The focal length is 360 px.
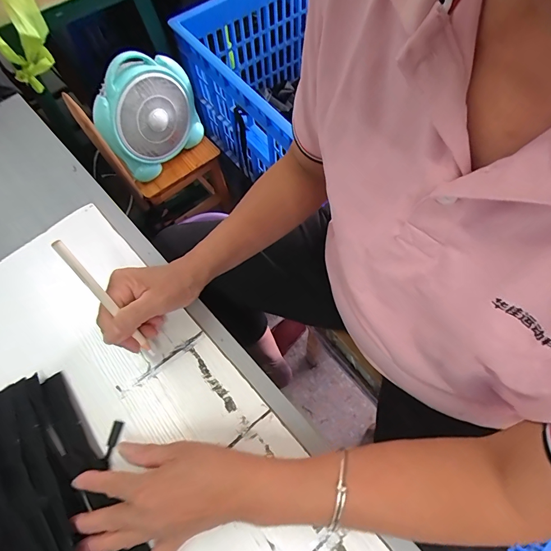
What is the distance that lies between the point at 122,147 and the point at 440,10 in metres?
0.768

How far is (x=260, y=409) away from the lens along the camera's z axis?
0.372m

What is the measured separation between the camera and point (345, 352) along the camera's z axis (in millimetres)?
740

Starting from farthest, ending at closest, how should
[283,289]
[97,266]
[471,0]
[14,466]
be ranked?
[283,289]
[97,266]
[14,466]
[471,0]

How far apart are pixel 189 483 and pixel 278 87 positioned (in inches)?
48.48

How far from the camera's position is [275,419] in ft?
1.204

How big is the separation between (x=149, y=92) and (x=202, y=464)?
2.661 ft

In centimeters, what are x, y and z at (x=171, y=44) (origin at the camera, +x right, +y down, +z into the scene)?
(-26.1, -58.3, 91.7)

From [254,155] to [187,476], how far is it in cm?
84.0

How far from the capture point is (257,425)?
0.366 meters

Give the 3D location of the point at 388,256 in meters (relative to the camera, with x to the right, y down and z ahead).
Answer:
(0.090, -0.015, 0.293)

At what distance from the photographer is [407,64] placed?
174 mm

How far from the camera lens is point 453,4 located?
16.6 cm

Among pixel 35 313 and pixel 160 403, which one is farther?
pixel 35 313

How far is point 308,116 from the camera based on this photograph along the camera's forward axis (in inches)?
14.61

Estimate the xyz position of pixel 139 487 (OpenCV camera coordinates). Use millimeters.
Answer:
(-111, 174, 298)

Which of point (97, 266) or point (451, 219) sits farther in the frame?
point (97, 266)

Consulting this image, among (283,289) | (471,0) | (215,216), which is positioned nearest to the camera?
(471,0)

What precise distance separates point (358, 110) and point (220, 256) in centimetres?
22.2

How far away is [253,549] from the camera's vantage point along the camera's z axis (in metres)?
0.321

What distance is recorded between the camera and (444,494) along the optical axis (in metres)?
0.271

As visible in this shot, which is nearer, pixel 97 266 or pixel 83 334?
pixel 83 334

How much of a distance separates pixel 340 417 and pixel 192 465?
833 mm
